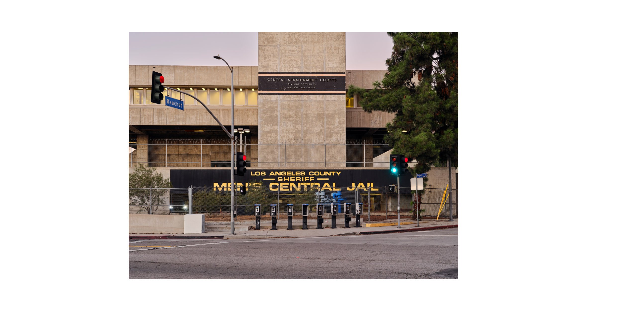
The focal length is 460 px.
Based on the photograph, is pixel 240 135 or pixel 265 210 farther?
pixel 240 135

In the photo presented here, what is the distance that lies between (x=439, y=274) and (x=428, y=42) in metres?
17.7

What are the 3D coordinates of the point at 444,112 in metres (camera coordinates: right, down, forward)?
(7.54, -2.43, 26.05)

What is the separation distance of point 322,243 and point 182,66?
2541cm

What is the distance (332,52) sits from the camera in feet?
110

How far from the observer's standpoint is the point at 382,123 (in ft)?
118

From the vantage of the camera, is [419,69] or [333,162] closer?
[419,69]

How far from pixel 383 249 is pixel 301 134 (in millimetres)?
20858

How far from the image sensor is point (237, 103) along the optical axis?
3700cm

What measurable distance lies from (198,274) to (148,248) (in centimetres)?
539

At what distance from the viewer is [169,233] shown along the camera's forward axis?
20.9m

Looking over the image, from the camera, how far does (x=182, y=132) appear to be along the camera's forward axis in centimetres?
3934

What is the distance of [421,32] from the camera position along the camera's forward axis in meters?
24.3

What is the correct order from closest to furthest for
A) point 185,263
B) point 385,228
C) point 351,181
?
1. point 185,263
2. point 385,228
3. point 351,181

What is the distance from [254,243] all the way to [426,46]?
14745 mm

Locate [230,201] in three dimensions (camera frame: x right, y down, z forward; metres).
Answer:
(-4.97, 2.85, 28.56)

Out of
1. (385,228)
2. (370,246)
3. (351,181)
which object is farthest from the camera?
(351,181)

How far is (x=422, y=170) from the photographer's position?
26656 mm

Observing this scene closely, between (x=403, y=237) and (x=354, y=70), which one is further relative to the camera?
(x=354, y=70)

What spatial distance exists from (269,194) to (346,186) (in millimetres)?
5665

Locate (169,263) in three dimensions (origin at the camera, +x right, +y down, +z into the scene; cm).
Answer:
(-355, 271, 1160)

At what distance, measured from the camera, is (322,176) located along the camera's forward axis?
108ft

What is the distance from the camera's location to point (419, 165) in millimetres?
26625
